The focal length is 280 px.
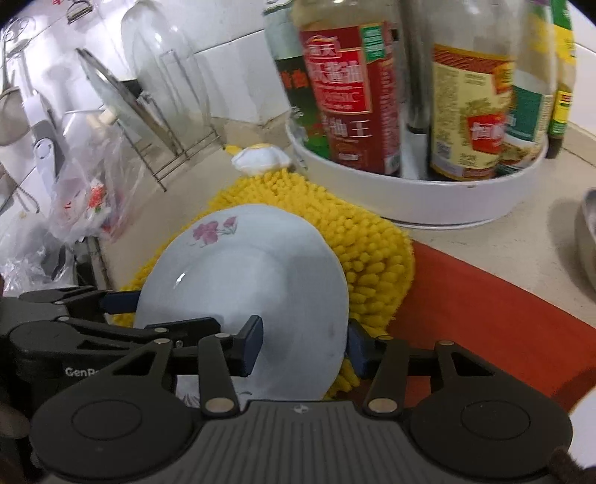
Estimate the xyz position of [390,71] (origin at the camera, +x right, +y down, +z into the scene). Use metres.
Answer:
(0.060, -0.125, 0.147)

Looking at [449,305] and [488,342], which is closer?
[488,342]

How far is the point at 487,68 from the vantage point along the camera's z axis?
0.103m

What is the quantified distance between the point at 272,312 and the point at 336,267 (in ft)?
0.148

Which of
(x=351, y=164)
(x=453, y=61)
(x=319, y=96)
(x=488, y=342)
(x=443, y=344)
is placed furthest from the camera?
(x=351, y=164)

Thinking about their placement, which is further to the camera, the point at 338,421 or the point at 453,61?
the point at 453,61

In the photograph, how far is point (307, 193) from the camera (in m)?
0.251

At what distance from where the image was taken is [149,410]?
0.049 meters

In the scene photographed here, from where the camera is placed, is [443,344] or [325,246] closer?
[443,344]

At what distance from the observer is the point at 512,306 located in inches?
6.28

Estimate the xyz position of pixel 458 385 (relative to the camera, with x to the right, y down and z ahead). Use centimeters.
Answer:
(4.1, 3.3, 5.9)

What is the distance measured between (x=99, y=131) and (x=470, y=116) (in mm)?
441

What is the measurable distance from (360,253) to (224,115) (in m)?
0.319

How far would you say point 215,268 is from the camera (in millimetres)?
184

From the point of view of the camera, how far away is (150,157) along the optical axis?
360mm

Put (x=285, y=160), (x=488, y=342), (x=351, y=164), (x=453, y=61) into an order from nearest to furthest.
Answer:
(x=453, y=61), (x=488, y=342), (x=351, y=164), (x=285, y=160)

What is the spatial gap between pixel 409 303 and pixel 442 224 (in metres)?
0.073

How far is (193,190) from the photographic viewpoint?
36.1 centimetres

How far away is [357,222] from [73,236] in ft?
1.308

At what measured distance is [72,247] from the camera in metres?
0.363

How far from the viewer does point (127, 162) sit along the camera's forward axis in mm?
325

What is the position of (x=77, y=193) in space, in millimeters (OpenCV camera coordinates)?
(-302, -89, 278)

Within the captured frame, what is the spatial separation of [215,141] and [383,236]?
1.099ft
